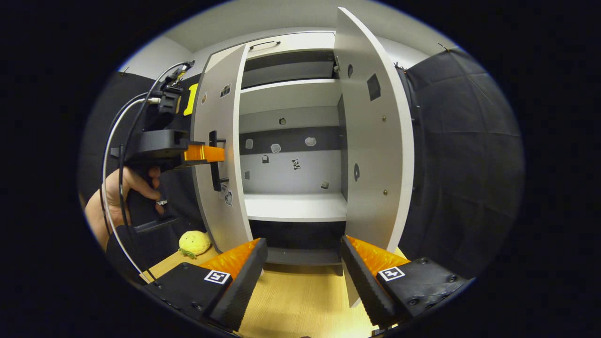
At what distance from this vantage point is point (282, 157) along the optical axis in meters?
0.61

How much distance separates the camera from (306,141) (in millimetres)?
588

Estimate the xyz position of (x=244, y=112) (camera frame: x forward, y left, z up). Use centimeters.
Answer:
(53.8, 23.2, 27.8)

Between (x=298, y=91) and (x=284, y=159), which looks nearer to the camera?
(x=298, y=91)

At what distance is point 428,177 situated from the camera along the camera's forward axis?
0.63 m

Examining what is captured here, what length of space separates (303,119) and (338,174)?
0.29m

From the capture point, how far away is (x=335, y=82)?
35.2 centimetres

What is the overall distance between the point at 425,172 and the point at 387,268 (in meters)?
0.88

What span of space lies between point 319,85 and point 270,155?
0.36 metres

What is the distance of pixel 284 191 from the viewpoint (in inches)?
24.88

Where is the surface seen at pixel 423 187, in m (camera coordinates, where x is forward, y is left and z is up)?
(0.663, -0.707, -0.095)

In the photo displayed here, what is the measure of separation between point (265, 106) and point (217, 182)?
419mm

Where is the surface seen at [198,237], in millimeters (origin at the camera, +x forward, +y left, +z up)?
(393, 363, -258)

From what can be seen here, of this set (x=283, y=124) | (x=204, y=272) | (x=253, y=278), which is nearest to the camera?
(x=204, y=272)

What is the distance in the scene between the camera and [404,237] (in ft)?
2.39

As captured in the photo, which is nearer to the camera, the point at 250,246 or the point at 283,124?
the point at 250,246

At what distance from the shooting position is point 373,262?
0.08 metres

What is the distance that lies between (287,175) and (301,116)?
281 mm

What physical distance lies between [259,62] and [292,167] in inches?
19.00

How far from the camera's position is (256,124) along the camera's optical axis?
0.58 m

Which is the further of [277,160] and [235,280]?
[277,160]

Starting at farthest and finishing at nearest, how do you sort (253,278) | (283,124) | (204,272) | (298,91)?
1. (283,124)
2. (298,91)
3. (253,278)
4. (204,272)

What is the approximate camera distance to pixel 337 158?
59.6 cm
